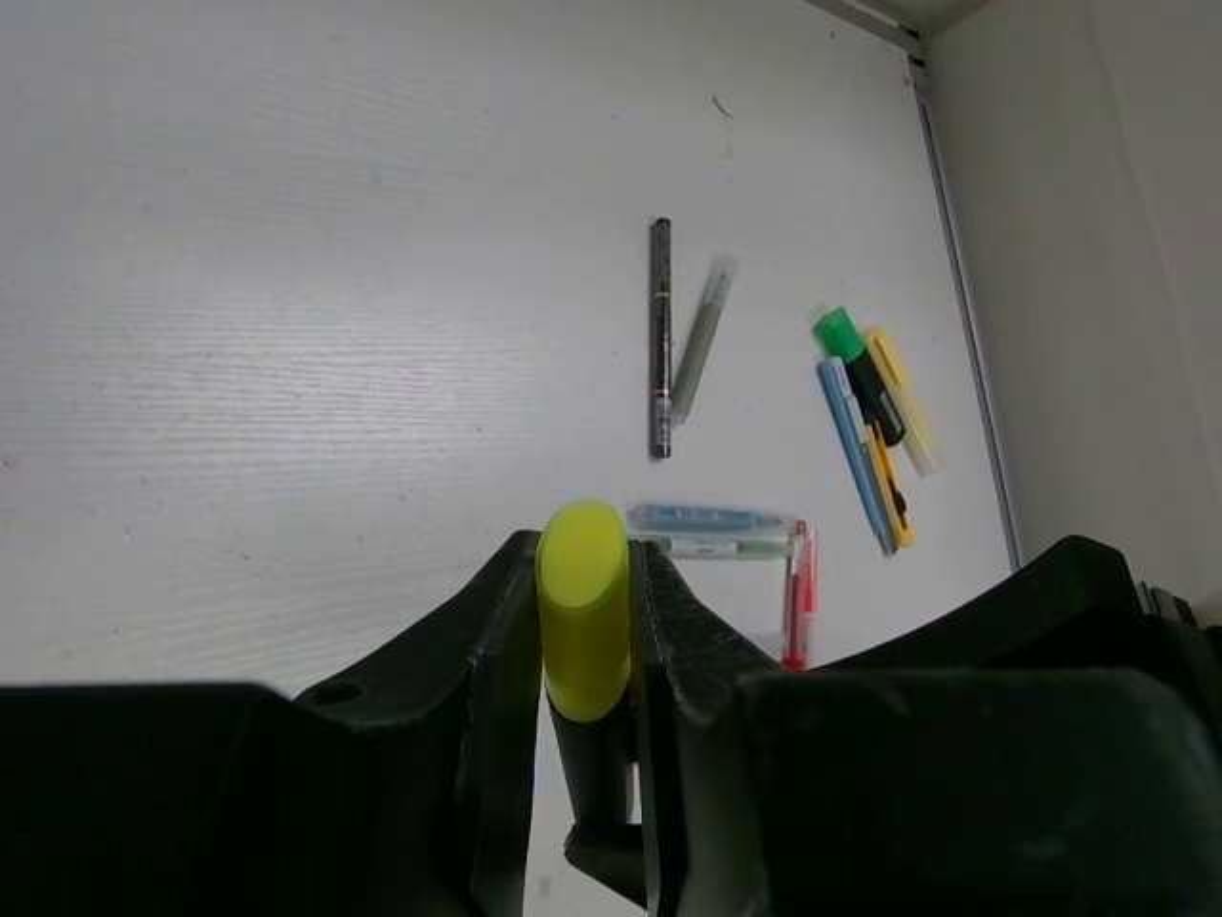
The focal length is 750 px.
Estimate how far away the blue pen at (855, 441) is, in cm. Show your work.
Physical size: about 14.0 cm
Edges: (827, 359), (893, 550)
Apparent size = sqrt((893 - 827)^2 + (550 - 359)^2) = 202 px
Distance from the camera = focal length * physical size / apparent size = 750 * 14.0 / 202 = 52.0 cm
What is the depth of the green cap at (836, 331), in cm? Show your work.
Physical size: about 3.4 cm
Edges: (826, 316), (854, 357)
Apparent size = sqrt((854 - 826)^2 + (357 - 316)^2) = 50 px
Distance from the camera = focal length * physical size / apparent size = 750 * 3.4 / 50 = 51.0 cm
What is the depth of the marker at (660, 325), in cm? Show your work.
Physical size: about 14.2 cm
Edges: (660, 218), (660, 459)
Apparent size = 459 - 218 = 241 px
Distance from the camera = focal length * physical size / apparent size = 750 * 14.2 / 241 = 44.2 cm
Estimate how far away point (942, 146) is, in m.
0.716
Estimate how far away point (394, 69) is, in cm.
35.2
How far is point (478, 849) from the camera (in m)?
0.067
